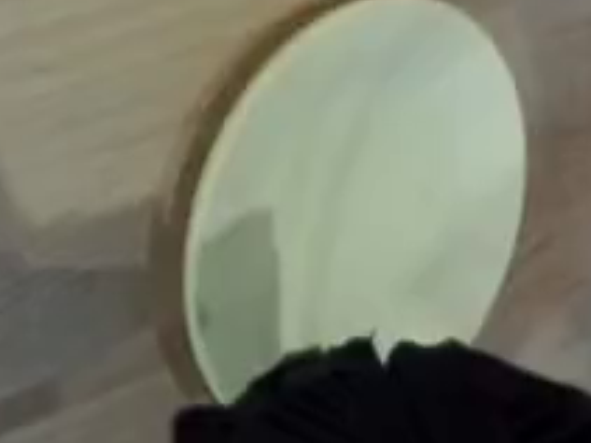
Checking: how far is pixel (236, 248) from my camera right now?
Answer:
23.4 cm
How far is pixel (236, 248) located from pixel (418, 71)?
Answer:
6.5 cm
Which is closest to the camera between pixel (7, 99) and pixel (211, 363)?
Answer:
pixel (7, 99)
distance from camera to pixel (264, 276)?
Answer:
24.2 cm
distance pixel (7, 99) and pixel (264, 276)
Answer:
7.9 cm
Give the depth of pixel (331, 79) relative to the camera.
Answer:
23.9 cm
